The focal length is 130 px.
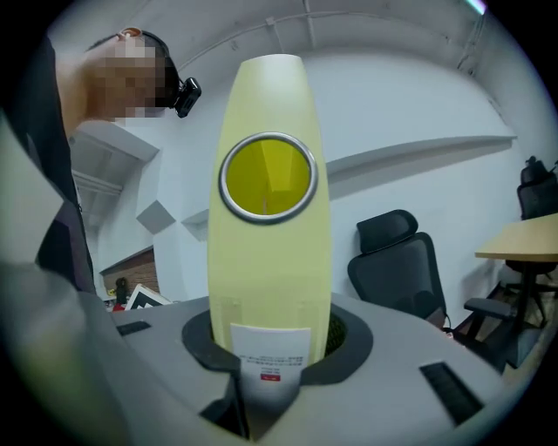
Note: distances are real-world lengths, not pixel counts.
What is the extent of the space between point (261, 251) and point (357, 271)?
65.5cm

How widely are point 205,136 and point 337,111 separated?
102.3cm

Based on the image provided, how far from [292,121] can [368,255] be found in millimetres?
687

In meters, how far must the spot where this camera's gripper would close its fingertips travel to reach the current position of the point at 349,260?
0.701

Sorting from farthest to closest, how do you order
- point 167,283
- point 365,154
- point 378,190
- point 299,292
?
point 167,283 → point 378,190 → point 365,154 → point 299,292

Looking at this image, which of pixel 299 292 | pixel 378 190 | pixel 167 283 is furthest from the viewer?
pixel 167 283

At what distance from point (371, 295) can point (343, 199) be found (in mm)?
524

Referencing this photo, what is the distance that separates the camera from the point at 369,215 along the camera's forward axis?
66.1 centimetres

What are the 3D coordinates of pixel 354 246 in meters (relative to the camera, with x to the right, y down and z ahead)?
(0.422, 0.133, 0.663)

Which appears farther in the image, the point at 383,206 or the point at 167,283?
the point at 167,283

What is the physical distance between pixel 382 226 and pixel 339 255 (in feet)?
0.889

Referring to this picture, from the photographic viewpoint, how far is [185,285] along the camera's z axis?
0.721 m

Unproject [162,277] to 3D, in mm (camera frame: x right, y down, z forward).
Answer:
(-919, 442, 805)

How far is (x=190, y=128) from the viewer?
1020 mm

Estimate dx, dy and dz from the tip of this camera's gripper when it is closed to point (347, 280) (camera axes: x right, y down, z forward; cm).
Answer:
(39.1, 26.8, 54.0)

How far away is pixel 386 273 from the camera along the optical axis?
49.8cm

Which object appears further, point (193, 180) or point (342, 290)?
point (193, 180)

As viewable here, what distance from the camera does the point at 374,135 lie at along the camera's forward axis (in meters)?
0.556

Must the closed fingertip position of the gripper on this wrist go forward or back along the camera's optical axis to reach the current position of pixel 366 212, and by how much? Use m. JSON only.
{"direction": "forward", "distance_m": 0.560}

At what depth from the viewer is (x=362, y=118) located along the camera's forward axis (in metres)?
0.587

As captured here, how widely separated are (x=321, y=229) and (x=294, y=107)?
78 mm

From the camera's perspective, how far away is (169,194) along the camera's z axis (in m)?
0.800

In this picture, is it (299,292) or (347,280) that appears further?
(347,280)

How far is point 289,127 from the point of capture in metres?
0.066

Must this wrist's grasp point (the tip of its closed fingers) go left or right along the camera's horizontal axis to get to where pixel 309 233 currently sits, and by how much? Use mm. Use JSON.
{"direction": "right", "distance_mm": 21}

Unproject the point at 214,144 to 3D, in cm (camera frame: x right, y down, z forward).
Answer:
(-47.6, -59.0, 85.6)

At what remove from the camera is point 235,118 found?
0.069 metres
